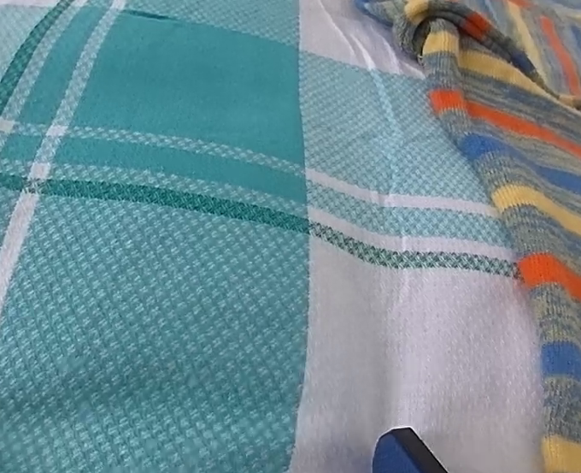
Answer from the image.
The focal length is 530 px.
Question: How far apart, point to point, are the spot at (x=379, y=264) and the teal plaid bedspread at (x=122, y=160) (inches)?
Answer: 2.9 inches

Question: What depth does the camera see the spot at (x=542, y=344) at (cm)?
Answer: 13.6 centimetres

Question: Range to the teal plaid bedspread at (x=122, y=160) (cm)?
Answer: 13.5 centimetres

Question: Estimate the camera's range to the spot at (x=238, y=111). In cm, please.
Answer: 16.1 centimetres

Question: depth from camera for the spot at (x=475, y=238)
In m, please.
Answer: 0.155 metres

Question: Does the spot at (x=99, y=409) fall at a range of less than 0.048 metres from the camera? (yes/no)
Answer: no

